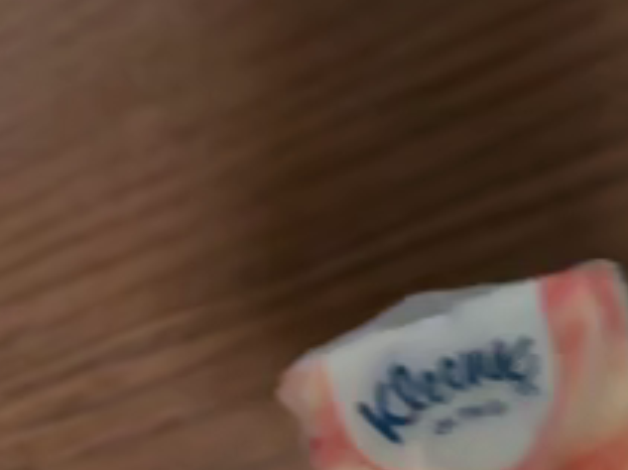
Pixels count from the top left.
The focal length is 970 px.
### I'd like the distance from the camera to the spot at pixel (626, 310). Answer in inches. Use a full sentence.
The distance from the camera to the spot at pixel (626, 310) is 5.0 inches.

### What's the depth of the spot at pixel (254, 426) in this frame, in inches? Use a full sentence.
The camera depth at the spot at pixel (254, 426) is 6.8 inches.

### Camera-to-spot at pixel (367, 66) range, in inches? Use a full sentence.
The distance from the camera to the spot at pixel (367, 66) is 6.7 inches.

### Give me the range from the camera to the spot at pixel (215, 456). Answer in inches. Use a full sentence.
Looking through the camera, the spot at pixel (215, 456) is about 6.8 inches away.

